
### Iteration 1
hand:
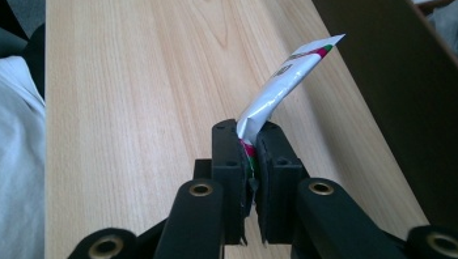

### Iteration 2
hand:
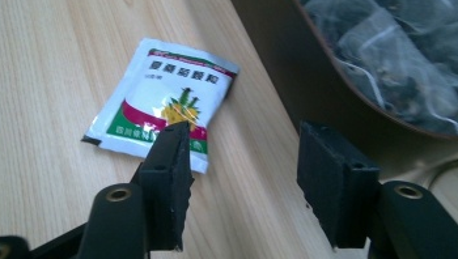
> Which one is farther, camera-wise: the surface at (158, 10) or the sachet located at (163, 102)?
The surface at (158, 10) is the more distant one.
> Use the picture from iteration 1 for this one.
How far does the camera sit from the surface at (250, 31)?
Somewhere near 0.198 m.
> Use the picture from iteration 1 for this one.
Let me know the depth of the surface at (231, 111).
The depth is 0.172 m.
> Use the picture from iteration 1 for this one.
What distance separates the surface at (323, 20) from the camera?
It's about 0.195 m away.
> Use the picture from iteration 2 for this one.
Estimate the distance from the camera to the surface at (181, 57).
Roughly 0.179 m.
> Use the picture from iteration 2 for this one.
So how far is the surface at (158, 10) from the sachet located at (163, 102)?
Somewhere around 0.082 m.
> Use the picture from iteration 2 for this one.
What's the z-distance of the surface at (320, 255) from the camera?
Looks like 0.142 m.
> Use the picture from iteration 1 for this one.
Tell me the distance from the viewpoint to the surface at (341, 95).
It's roughly 0.172 m from the lens.
